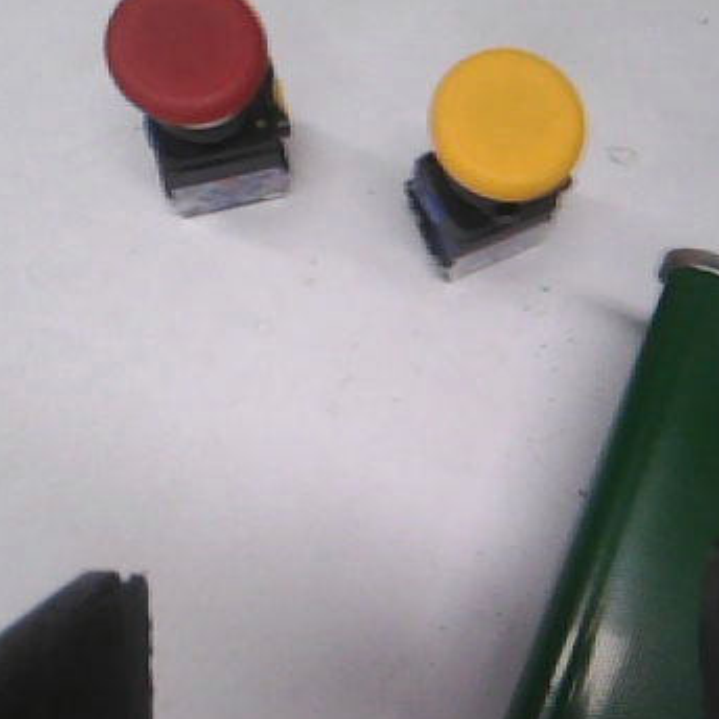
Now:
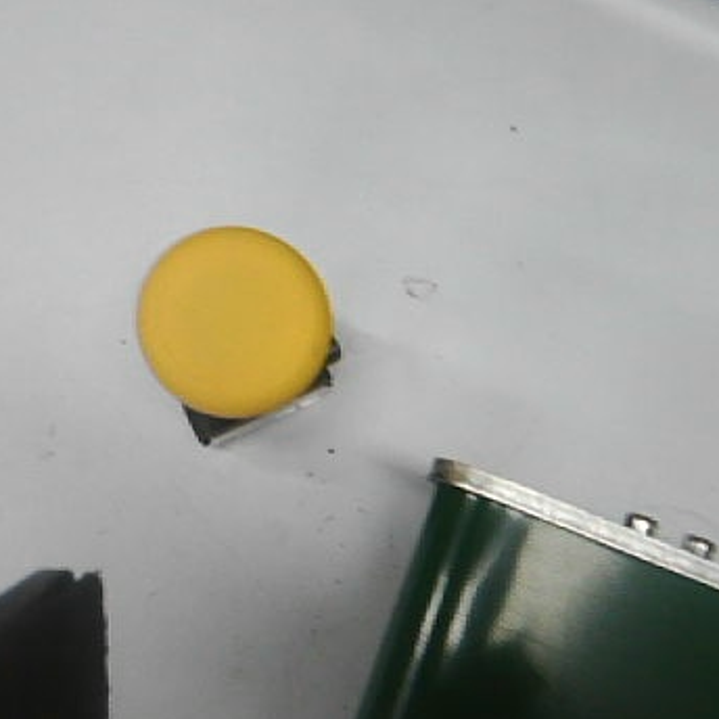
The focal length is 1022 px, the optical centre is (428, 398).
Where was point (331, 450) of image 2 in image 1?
[545, 288]
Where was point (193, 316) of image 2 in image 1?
[478, 116]
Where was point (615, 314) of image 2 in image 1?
out of view
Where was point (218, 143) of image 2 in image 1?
[451, 30]
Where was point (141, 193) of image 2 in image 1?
[387, 70]
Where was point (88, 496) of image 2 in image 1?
[343, 317]
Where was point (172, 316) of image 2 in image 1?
[462, 116]
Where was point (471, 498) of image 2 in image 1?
[701, 276]
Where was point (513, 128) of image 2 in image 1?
[704, 22]
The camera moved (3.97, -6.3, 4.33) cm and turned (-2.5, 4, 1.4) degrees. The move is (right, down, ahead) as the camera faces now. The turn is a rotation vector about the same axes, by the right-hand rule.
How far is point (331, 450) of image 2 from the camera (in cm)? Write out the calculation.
In image 1: (545, 288)
Lens distortion: small
Corrected for the turn = (545, 288) rotated by (2.5, -4, -1.4) degrees = (470, 241)
Disparity in y = 241 − 450 = -209 px
Pixels from centre = 241 − 398 = -157 px
Depth = (focal length × move down − pixels from centre × move ahead) ÷ disparity = (1022 × (-6.3) − (-157) × 4.33) ÷ (-209) = (-6438.6 − (-679.81)) ÷ (-209) = -5758.79 ÷ (-209) = 27.6 cm
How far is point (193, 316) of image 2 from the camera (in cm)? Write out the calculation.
In image 1: (478, 116)
Lens distortion: small
Corrected for the turn = (478, 116) rotated by (2.5, -4, -1.4) degrees = (399, 67)
Disparity in y = 67 − 316 = -249 px
Pixels from centre = 67 − 398 = -331 px
Depth = (focal length × move down − pixels from centre × move ahead) ÷ disparity = (1022 × (-6.3) − (-331) × 4.33) ÷ (-249) = (-6438.6 − (-1433.23)) ÷ (-249) = -5005.37 ÷ (-249) = 20.1 cm
